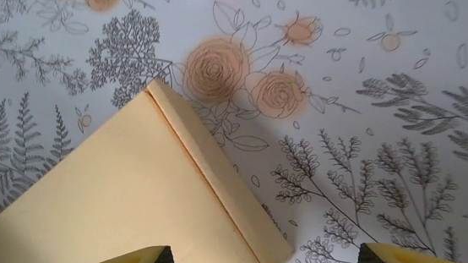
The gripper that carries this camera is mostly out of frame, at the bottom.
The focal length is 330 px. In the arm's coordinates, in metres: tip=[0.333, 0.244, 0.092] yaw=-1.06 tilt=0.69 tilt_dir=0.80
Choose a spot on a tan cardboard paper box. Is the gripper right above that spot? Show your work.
Tan cardboard paper box: pixel (150, 181)
Spot straight below the gripper: (301, 236)
Error right in the image ≈ -0.059 m
Error up in the image ≈ 0.027 m
Image right, in the arm's axes = (cos(yaw), sin(yaw)) = (cos(-1.06), sin(-1.06)) = (0.489, -0.872)
Image up, in the arm's axes = (-sin(yaw), cos(yaw)) = (0.872, 0.489)
Move = error right × image right + error up × image up = -0.059 × (0.489, -0.872) + 0.027 × (0.872, 0.489) = (-0.005, 0.065) m
Goal = tip + move = (0.333, 0.244) + (-0.005, 0.065) = (0.328, 0.309) m
Distance to move = √((-0.005)² + 0.065²) = 0.065 m
Lined up (within 0.02 m)? 0.065 ≥ 0.02, so no
